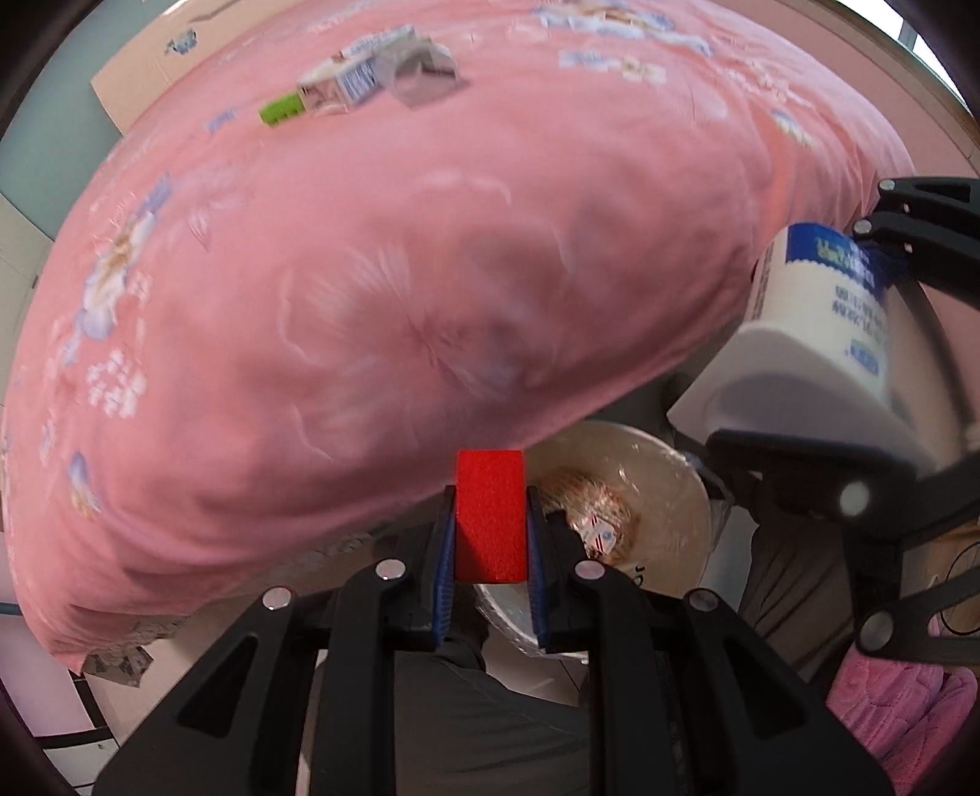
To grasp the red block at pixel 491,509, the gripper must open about 19 mm.
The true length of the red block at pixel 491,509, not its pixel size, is 38 mm.
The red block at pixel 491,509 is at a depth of 102 mm.
